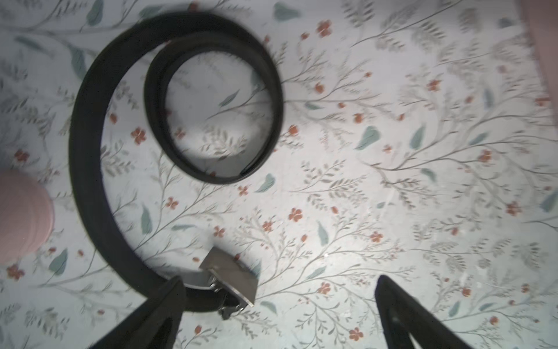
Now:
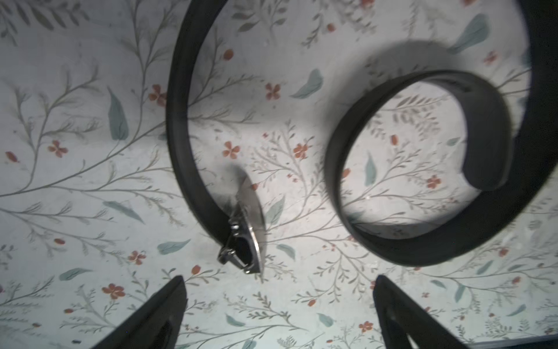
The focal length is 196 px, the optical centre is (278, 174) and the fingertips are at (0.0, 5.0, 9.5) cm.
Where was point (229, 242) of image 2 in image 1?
[224, 301]
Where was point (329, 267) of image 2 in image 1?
[307, 319]
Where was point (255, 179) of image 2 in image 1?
[237, 250]
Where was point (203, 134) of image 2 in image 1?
[199, 224]
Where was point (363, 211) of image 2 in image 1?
[325, 266]
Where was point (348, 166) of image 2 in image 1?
[304, 233]
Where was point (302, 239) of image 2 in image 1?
[280, 295]
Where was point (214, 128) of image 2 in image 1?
[207, 219]
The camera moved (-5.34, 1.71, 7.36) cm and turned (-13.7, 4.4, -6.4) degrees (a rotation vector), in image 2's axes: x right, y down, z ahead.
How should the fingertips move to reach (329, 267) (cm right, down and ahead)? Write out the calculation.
Match in image 1: (307, 319)
Lens distortion: small
With the camera's turn undone = (307, 319) rotated by (13.7, -4.4, 6.4) degrees = (277, 257)
Parallax in x = 277 - 329 = -52 px
Pixels from centre = 277 - 278 = -1 px
Depth = (focal length · move right - pixels from centre · move ahead) / parallax = (196 · (-5.34) - (-1) · 7.36) / (-52) = (-1046.64 - (-7.36)) / (-52) = -1039.28 / (-52) = 20.0 cm
Right of the camera ≈ 5.1 cm
Down from the camera ≈ 9.0 cm
Offset = (right, down, depth) - fingertips = (5.1, 9.0, 20.0) - (0.0, 5.0, 9.5) = (5.1, 4.0, 10.5) cm
Would the fingertips close on that exact spot? no
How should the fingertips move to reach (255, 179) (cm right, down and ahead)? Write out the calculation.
Match in image 1: (237, 250)
Lens distortion: small
With the camera's turn undone = (237, 250) rotated by (13.7, -4.4, 6.4) degrees = (218, 195)
Parallax in x = 218 - 255 = -37 px
Pixels from centre = 218 - 278 = -60 px
Depth = (focal length · move right - pixels from centre · move ahead) / parallax = (196 · (-5.34) - (-60) · 7.36) / (-37) = (-1046.64 - (-441.6)) / (-37) = -605.04 / (-37) = 16.4 cm
Right of the camera = (x - centre x) · depth / focal length = (255 - 278) · 16.4 / 196 = -1.9 cm
Down from the camera = (y - centre y) · depth / focal length = (179 - 174) · 16.4 / 196 = 0.4 cm
Offset = (right, down, depth) - fingertips = (-1.9, 0.4, 16.4) - (0.0, 5.0, 9.5) = (-1.9, -4.6, 6.9) cm
Would the fingertips close on that exact spot? no
